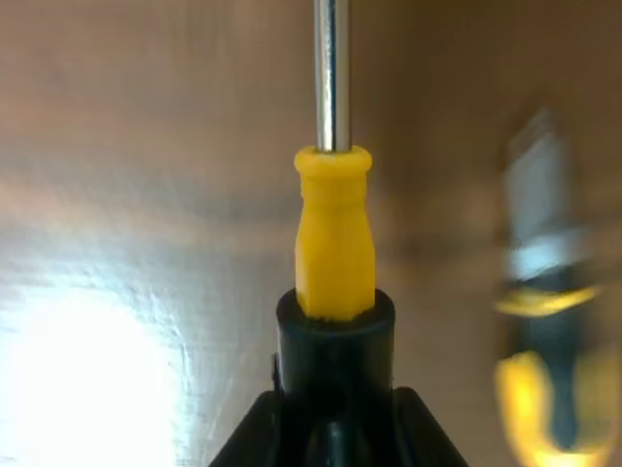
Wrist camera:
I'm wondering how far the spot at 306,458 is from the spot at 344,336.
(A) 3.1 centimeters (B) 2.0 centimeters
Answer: (B)
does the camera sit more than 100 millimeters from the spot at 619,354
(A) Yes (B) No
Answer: (A)
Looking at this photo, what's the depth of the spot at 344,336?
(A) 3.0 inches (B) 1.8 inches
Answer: (A)
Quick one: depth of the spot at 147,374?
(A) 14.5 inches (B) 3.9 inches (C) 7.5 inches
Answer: (C)
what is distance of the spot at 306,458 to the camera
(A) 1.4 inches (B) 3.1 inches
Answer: (B)
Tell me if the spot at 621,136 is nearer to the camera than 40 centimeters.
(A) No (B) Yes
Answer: (B)
